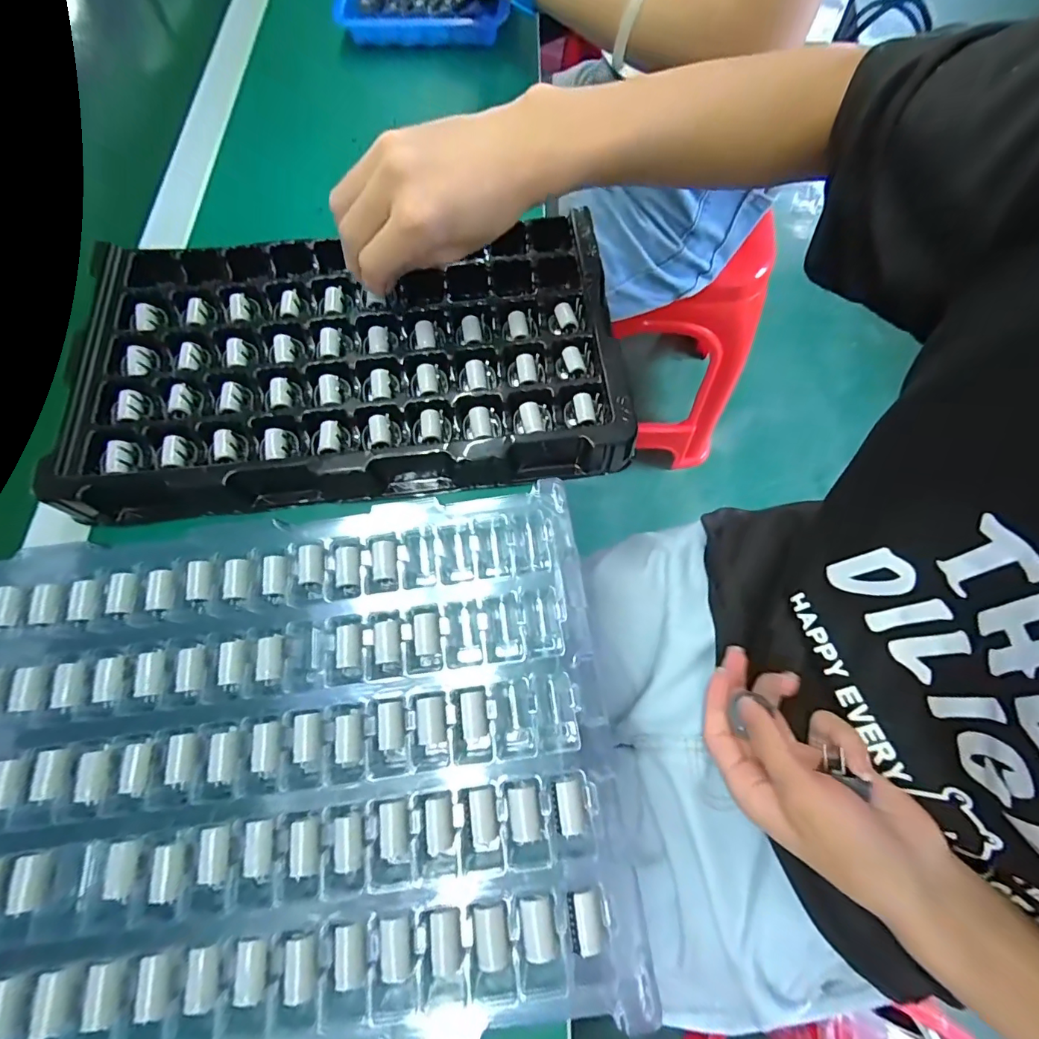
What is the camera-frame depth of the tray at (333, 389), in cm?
33.1
